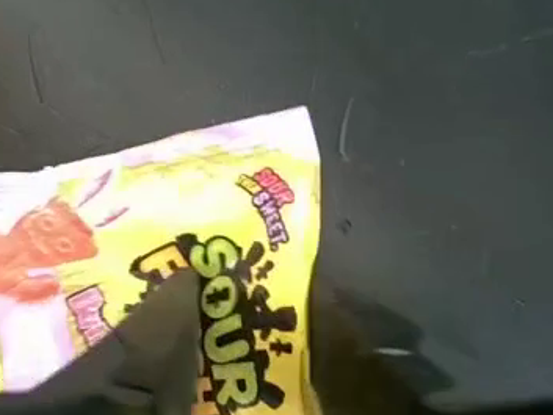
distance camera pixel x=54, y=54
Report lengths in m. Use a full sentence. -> The scene depth at pixel x=54, y=54 is 0.113 m.
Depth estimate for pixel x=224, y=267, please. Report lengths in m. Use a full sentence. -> The range from the camera to pixel x=224, y=267 is 0.104 m.
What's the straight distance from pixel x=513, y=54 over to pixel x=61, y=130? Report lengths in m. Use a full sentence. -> The direct distance between pixel x=513, y=54 and pixel x=61, y=130 works out to 0.104 m.
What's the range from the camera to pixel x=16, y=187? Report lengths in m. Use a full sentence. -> In camera coordinates, pixel x=16, y=187 has a depth of 0.107 m.
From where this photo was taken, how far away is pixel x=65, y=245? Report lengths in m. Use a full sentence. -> Pixel x=65, y=245 sits 0.104 m from the camera.
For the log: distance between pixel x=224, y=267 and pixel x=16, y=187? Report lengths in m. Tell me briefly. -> Straight-line distance, pixel x=224, y=267 to pixel x=16, y=187: 0.050 m.
